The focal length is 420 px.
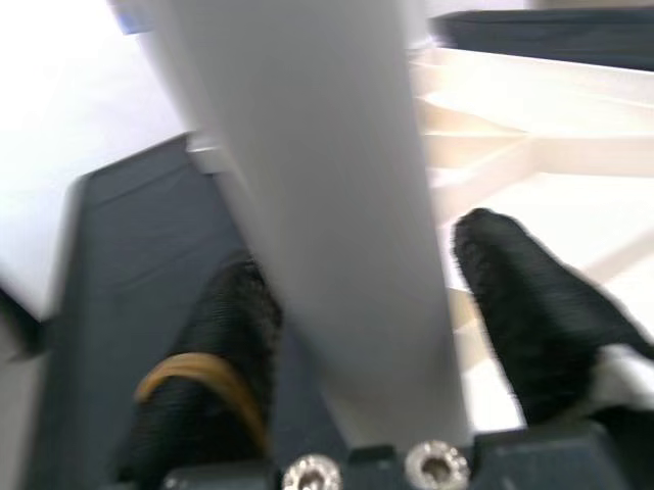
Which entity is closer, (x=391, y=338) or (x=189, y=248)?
(x=391, y=338)

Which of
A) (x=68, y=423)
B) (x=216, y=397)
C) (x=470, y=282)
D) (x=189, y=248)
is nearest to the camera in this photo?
(x=216, y=397)

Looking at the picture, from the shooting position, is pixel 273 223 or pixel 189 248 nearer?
pixel 273 223

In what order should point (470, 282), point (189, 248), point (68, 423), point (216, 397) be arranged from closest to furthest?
point (216, 397) → point (470, 282) → point (68, 423) → point (189, 248)

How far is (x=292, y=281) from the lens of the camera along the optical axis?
0.070 m

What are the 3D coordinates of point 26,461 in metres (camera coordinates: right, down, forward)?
(-0.170, 0.125, 0.233)

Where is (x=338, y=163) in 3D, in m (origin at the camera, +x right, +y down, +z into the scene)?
(0.002, -0.011, 0.061)

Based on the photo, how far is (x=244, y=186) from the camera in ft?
0.211

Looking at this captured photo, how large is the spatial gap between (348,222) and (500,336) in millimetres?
35

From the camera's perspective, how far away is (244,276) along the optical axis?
78mm

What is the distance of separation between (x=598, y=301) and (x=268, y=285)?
0.054 m

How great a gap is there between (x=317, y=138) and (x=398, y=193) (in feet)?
0.050

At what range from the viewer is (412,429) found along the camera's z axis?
0.088 meters

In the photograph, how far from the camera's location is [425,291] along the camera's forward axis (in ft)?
0.242

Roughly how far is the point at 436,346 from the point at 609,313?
0.097ft

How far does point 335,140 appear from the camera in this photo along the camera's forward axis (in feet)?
0.198

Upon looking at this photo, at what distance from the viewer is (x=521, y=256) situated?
2.86 inches

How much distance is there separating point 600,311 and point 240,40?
0.222 ft

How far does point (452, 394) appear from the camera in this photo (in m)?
0.086

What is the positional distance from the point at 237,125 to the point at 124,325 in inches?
12.05

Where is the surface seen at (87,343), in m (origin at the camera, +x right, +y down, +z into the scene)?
(-0.178, 0.076, 0.305)

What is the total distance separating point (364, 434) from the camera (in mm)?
91

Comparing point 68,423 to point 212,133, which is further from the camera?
point 68,423
